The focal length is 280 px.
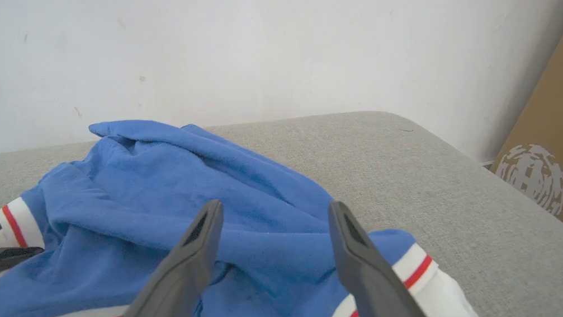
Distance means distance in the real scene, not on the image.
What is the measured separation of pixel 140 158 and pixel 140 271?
0.526 feet

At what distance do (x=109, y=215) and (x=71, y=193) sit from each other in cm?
5.5

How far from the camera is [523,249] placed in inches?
8.67

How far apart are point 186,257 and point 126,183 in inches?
8.86

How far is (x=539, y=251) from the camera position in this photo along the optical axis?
8.65 inches

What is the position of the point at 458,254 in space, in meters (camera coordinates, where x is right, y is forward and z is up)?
(0.138, 0.211, -0.075)

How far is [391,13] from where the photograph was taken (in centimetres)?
52.3

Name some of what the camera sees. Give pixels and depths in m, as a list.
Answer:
- white wall [255,40]: 0.487 m

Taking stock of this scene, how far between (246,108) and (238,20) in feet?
0.517

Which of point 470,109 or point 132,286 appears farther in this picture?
point 470,109

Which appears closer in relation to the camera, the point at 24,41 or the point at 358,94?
the point at 24,41

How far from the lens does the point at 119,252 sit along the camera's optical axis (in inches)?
6.21

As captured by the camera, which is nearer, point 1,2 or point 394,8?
point 1,2

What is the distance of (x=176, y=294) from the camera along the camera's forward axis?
6.8cm

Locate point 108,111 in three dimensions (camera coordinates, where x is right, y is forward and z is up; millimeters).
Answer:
(-312, 487, 85)

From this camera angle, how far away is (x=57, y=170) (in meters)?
0.239

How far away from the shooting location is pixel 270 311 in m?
0.151

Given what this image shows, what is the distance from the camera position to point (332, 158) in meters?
0.325
